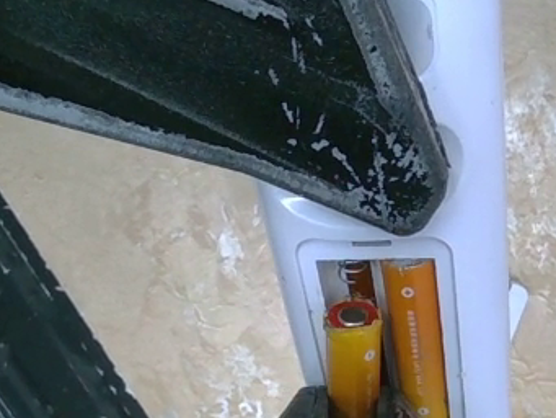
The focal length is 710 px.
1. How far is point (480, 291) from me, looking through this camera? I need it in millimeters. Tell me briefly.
Looking through the camera, point (480, 291) is about 123 millimeters away.
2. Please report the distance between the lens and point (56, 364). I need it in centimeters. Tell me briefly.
From the lens, point (56, 364) is about 31.8 centimeters away.
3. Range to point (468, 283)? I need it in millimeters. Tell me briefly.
In this image, the depth of point (468, 283) is roughly 122 millimeters.
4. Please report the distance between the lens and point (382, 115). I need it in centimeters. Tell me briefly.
The depth of point (382, 115) is 9.8 centimeters.
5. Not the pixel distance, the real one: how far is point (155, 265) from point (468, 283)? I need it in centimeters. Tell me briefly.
The actual distance between point (155, 265) and point (468, 283) is close to 19.4 centimeters.
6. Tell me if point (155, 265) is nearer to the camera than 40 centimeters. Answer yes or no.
yes
